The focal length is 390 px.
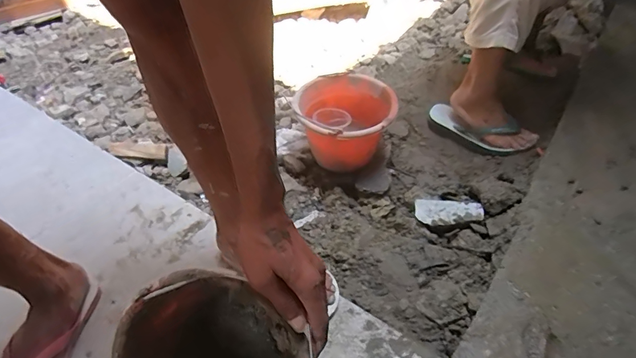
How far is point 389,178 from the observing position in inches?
36.74

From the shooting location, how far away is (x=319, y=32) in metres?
1.477

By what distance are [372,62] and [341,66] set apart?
4.09 inches

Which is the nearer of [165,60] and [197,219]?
[165,60]

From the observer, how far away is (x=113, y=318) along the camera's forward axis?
0.656 meters

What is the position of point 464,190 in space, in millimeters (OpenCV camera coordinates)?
(336, 27, 901)

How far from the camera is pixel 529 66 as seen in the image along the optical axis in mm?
1136

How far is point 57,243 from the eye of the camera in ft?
2.569

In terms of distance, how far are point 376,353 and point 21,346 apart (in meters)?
0.526

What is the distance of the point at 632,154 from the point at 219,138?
863mm

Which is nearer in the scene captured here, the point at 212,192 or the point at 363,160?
the point at 212,192

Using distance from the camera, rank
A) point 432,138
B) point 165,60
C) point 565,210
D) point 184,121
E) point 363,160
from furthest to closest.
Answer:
1. point 432,138
2. point 363,160
3. point 565,210
4. point 184,121
5. point 165,60

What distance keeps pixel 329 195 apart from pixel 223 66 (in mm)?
614

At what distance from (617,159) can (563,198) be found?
7.97 inches

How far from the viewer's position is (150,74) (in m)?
0.489

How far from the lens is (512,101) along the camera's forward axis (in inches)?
43.35

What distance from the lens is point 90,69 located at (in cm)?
142.0

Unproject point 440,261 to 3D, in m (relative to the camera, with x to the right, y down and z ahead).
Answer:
(0.232, 0.156, 0.743)

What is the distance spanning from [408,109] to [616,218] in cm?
51.8

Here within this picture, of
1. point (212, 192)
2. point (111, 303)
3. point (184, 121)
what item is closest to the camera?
point (184, 121)

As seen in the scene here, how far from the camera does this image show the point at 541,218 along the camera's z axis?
751mm

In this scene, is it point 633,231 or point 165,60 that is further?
point 633,231

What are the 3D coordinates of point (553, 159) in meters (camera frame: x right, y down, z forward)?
(0.523, -0.042, 0.875)
